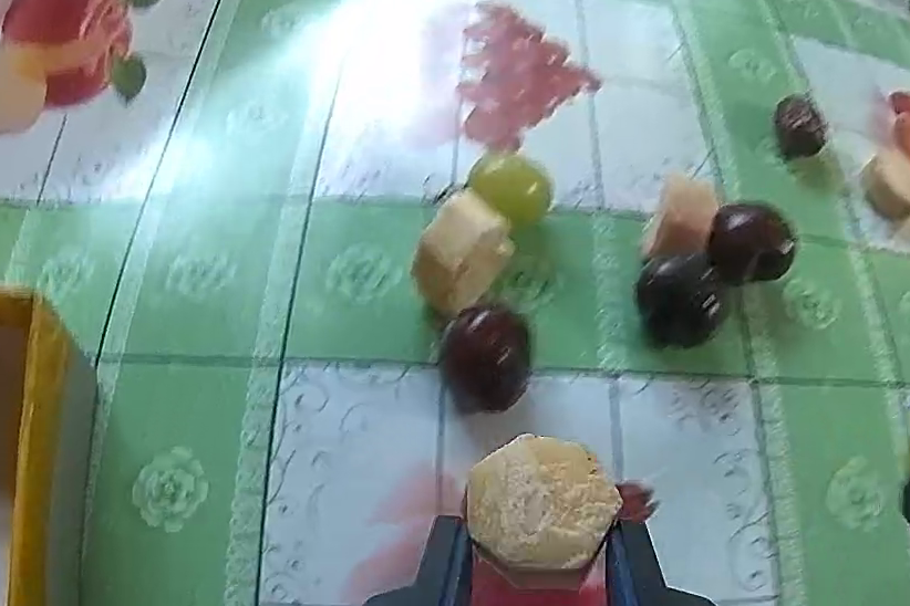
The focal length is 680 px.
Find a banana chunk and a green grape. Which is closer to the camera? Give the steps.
Banana chunk: pixel (466, 248), depth ≈ 17.7 cm
Green grape: pixel (503, 178), depth ≈ 19.8 cm
Depths: 17.7 < 19.8
Closer: banana chunk
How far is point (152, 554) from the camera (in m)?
0.16
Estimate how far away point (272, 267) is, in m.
0.20
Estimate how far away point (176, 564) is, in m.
0.16
